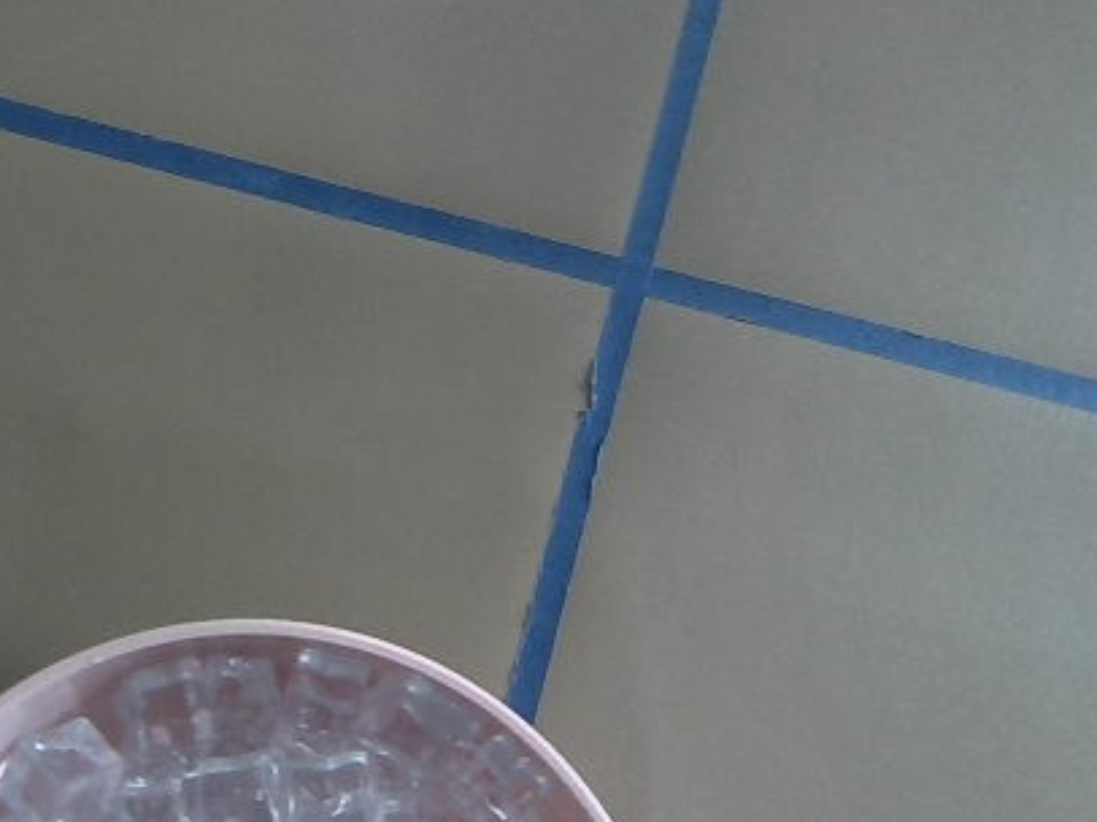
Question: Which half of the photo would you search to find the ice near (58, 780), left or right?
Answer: Left

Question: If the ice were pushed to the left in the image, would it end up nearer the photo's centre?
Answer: No

